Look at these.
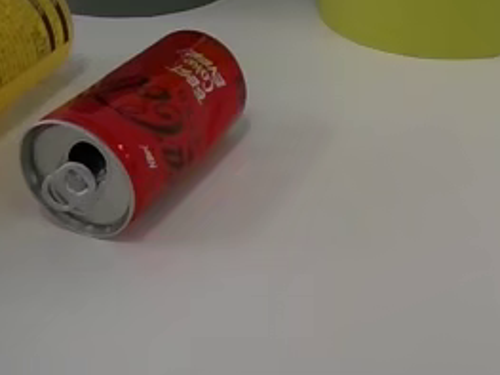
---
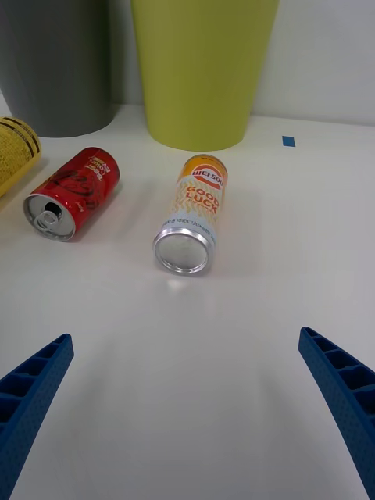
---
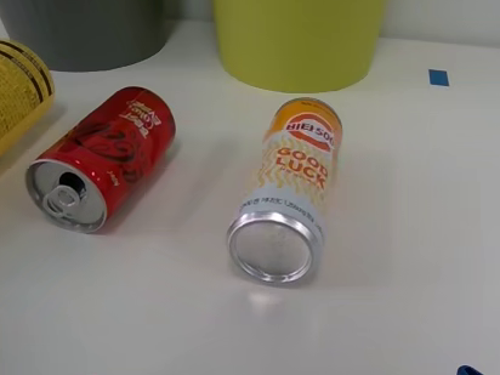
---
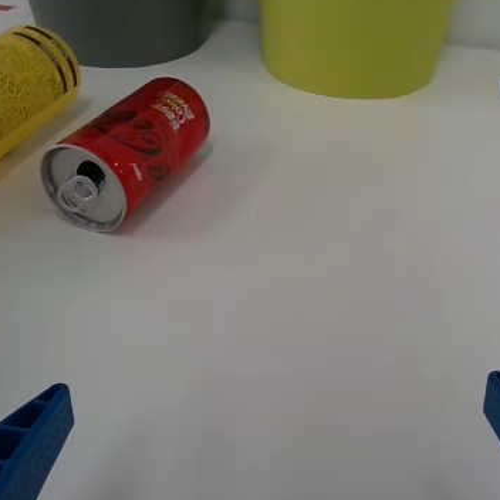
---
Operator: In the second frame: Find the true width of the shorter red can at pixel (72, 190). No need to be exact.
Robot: 2 in
